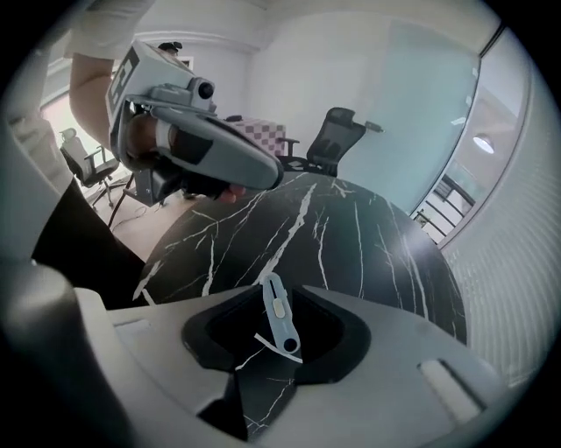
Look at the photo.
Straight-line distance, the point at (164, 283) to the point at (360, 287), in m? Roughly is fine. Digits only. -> 0.32
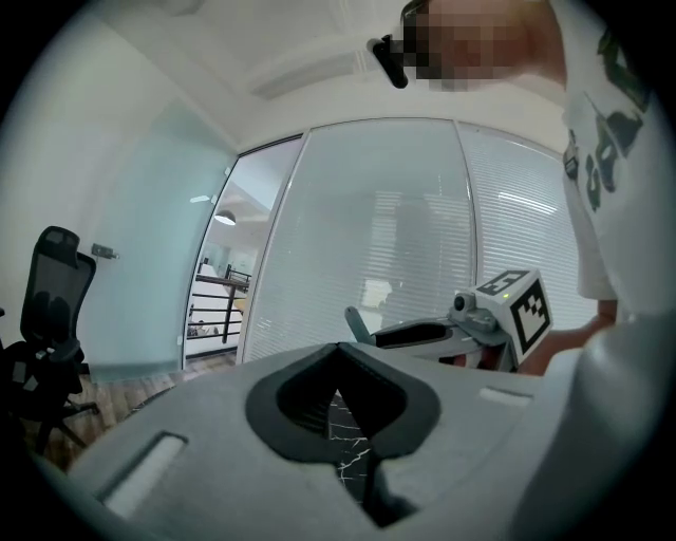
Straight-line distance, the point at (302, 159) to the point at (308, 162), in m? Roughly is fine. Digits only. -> 0.08
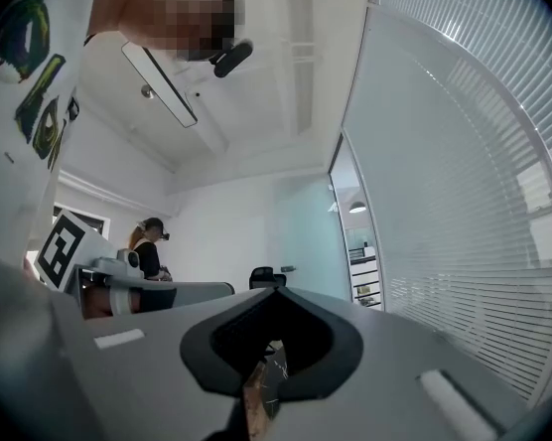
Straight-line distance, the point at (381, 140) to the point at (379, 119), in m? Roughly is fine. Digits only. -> 0.14
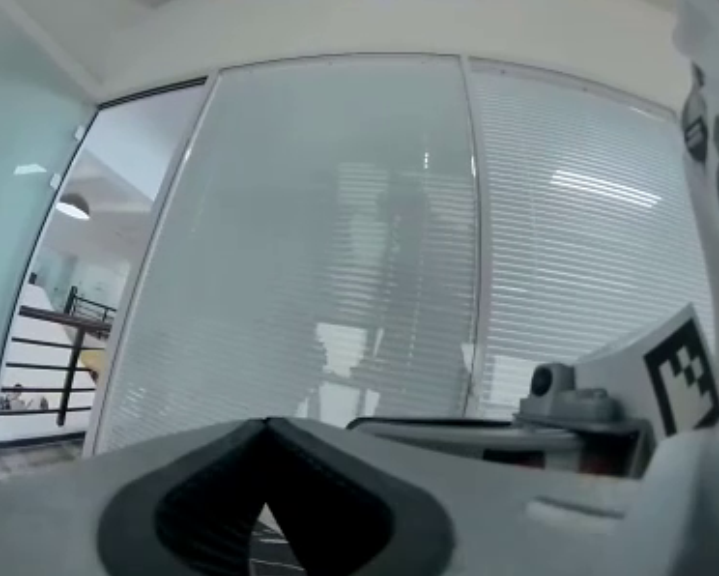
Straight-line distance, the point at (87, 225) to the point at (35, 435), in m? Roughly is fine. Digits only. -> 1.98
